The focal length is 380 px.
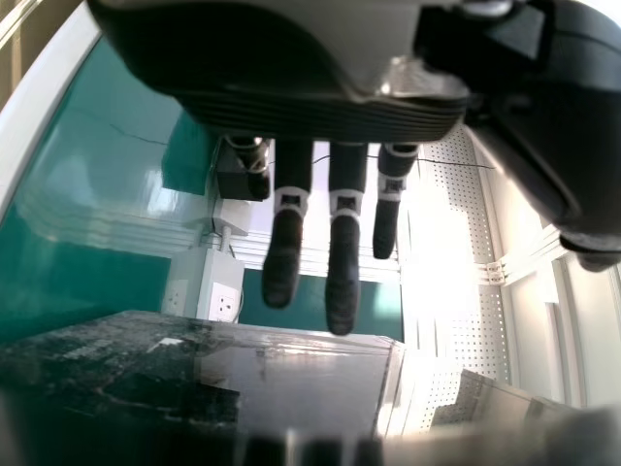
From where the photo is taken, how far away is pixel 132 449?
0.080 m

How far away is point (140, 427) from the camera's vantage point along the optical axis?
93 millimetres

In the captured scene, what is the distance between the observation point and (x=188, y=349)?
20.8 cm

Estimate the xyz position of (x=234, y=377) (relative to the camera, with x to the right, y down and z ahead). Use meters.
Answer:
(-0.039, 0.072, 0.162)

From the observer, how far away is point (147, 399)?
0.383ft

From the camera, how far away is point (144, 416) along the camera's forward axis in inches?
4.03

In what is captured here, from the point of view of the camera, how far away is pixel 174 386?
0.446 feet

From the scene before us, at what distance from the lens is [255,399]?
134 millimetres

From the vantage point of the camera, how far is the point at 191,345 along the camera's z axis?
0.219m

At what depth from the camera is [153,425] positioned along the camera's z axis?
97 millimetres
